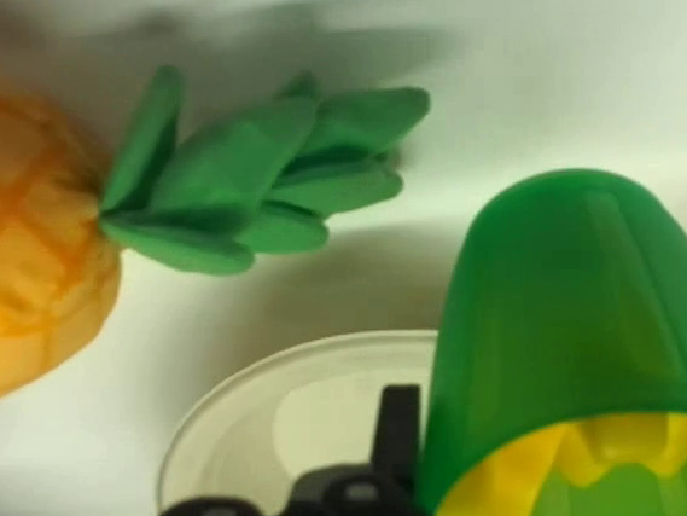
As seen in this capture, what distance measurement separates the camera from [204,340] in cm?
29.6

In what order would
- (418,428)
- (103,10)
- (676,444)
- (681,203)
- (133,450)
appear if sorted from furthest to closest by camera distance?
1. (133,450)
2. (681,203)
3. (103,10)
4. (676,444)
5. (418,428)

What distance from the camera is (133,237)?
213 millimetres

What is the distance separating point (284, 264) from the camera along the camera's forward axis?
0.278m

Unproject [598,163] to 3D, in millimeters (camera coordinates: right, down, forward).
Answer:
(74, -28, 255)

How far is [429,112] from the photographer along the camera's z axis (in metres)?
0.247

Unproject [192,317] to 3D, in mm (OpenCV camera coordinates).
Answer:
(-48, 19, 290)

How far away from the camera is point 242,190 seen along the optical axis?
0.213 metres

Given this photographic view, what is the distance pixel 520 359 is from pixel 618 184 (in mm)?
67

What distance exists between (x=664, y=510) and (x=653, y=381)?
0.059 m

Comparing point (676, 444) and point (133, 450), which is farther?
point (133, 450)

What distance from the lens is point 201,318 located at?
29.0 centimetres

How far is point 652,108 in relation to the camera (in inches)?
9.63

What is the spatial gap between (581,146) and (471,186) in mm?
34

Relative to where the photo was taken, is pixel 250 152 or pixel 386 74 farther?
pixel 386 74

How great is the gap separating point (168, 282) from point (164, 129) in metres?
0.071

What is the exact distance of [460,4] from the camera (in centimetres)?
22.9

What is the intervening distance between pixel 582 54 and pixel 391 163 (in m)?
0.060

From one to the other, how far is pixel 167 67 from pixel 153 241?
0.044 meters

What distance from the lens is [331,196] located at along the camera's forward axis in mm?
228

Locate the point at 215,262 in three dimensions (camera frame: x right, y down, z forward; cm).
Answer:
(-3.0, 0.1, 21.3)

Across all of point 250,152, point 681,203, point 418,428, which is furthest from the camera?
point 681,203
